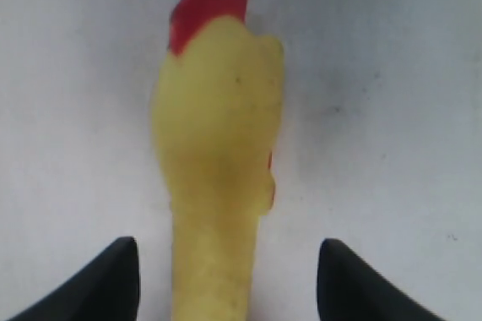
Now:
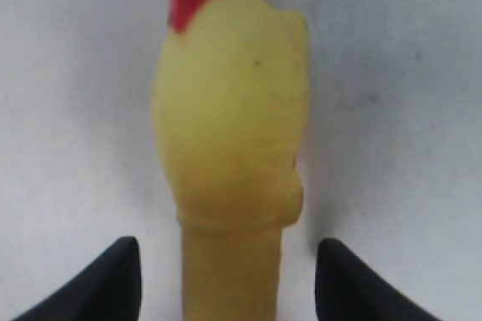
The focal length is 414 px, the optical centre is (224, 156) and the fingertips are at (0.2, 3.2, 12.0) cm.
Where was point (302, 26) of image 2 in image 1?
[277, 50]
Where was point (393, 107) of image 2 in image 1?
[355, 119]
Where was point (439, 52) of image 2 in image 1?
[395, 73]
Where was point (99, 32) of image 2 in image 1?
[104, 45]
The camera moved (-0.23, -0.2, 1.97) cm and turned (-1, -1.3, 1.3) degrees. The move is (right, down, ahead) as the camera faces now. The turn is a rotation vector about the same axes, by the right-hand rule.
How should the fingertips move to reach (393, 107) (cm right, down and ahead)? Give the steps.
In image 1: (355, 119)
Lens distortion: small
Without the rotation = (355, 119) rotated by (1, 1.3, -1.3) degrees = (365, 108)
Shift in x = 365 - 393 = -28 px
Pixels from centre = 365 - 224 = 141 px
Depth = (focal length · move right - pixels from centre · move ahead) / shift = (414 · (-0.23) - 141 · 1.97) / (-28) = (-95.22 - 277.77) / (-28) = -372.99 / (-28) = 13.3 cm
Right of the camera = (x - centre x) · depth / focal length = (393 - 224) · 13.3 / 414 = 5.4 cm
Down from the camera = (y - centre y) · depth / focal length = (107 - 156) · 13.3 / 414 = -1.6 cm
Offset = (right, down, depth) - fingertips = (5.4, -1.6, 13.3) - (0.2, 3.2, 12.0) = (5.2, -4.8, 1.3) cm
Between the fingers? no
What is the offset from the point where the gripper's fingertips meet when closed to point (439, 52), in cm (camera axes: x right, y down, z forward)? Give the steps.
In image 1: (395, 73)
Lens distortion: small
Without the rotation = (395, 73) rotated by (1, 1.3, -1.3) degrees = (405, 61)
Shift in x = 405 - 439 = -34 px
Pixels from centre = 405 - 224 = 181 px
Depth = (focal length · move right - pixels from centre · move ahead) / shift = (414 · (-0.23) - 181 · 1.97) / (-34) = (-95.22 - 356.57) / (-34) = -451.79 / (-34) = 13.3 cm
Right of the camera = (x - centre x) · depth / focal length = (439 - 224) · 13.3 / 414 = 6.9 cm
Down from the camera = (y - centre y) · depth / focal length = (52 - 156) · 13.3 / 414 = -3.3 cm
Offset = (right, down, depth) - fingertips = (6.9, -3.3, 13.3) - (0.2, 3.2, 12.0) = (6.7, -6.5, 1.3) cm
Between the fingers? no
